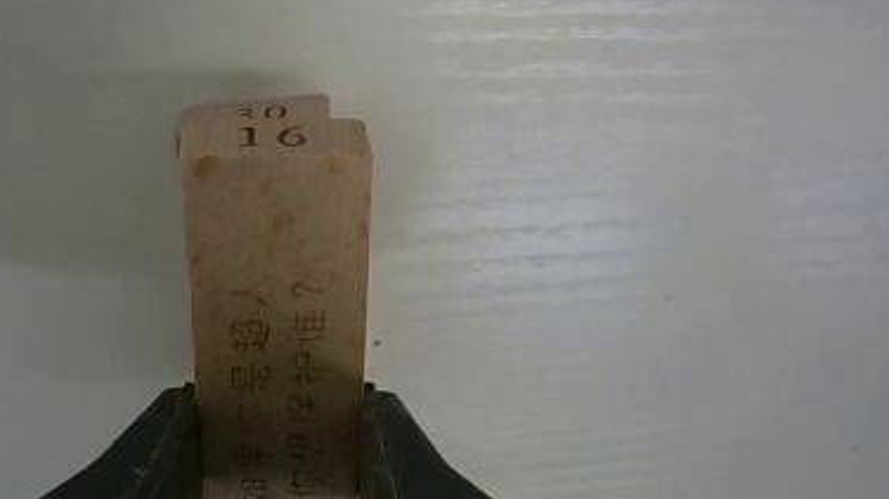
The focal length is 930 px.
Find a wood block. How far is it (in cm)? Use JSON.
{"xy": [275, 178], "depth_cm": 11.8}
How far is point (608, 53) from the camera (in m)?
0.152
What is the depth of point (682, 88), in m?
0.155
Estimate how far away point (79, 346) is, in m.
0.178
